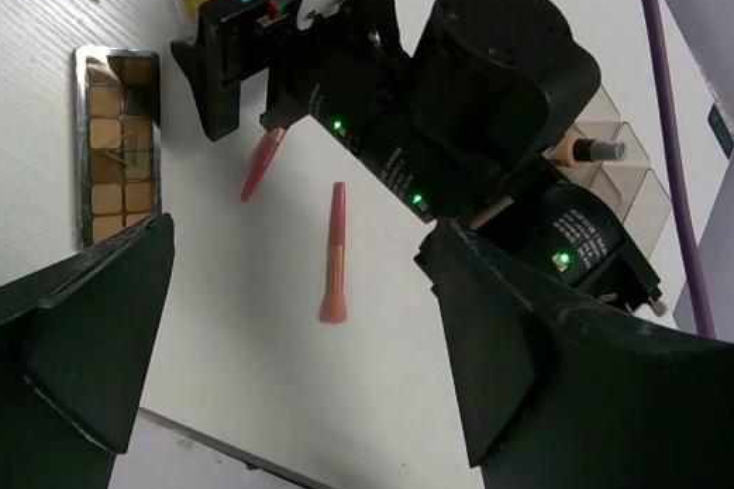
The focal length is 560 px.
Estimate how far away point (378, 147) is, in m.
0.28
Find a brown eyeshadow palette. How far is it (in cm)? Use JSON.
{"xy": [116, 81], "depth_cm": 35.4}
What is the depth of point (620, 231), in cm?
25.2
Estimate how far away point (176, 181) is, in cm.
38.4
